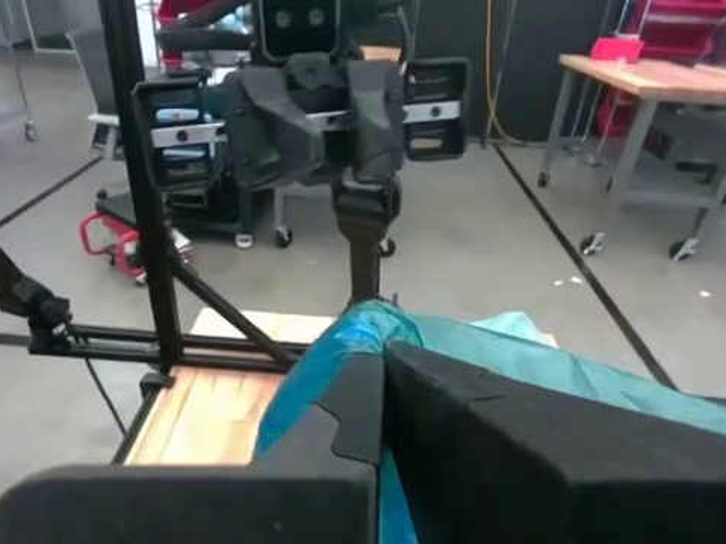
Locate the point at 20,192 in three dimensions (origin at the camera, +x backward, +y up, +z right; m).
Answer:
(-3.169, 0.541, -2.332)

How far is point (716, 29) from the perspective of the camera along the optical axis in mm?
3824

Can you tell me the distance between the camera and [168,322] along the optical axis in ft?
2.80

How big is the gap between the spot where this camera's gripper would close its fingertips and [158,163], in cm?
20.2

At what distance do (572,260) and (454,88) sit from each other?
2976mm

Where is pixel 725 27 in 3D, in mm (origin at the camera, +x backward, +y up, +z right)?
(-3724, 1776, 2626)

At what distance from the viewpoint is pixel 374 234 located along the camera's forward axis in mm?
661

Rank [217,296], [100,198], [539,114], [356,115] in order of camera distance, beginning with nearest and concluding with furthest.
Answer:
[356,115], [217,296], [100,198], [539,114]

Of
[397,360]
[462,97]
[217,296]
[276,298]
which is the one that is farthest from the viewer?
[276,298]

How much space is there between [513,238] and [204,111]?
3.14 metres

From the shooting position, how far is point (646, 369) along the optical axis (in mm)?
2219

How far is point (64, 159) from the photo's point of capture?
12.226 feet

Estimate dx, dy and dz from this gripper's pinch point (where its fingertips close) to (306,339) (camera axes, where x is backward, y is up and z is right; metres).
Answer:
(-0.889, -0.119, -0.121)

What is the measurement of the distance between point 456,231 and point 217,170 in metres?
3.04

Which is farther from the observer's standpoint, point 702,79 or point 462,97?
point 702,79

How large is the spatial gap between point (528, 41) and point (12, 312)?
15.041ft

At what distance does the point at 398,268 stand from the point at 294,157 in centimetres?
258.4

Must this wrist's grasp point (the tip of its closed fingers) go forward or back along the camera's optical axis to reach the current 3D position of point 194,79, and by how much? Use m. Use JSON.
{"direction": "forward", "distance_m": 0.134}

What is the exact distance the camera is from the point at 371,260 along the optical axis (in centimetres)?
71.5

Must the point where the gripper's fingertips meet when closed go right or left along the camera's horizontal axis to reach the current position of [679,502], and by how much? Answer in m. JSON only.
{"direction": "right", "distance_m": 0.020}

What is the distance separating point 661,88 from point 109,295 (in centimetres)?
297.9

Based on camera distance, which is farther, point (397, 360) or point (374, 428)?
point (397, 360)

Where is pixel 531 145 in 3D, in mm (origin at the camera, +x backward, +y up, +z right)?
(-4833, 1217, 1617)

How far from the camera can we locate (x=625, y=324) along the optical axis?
2497 millimetres

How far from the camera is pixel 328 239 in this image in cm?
294.3

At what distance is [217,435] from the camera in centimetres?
77.6

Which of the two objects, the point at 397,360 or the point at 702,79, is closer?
the point at 397,360
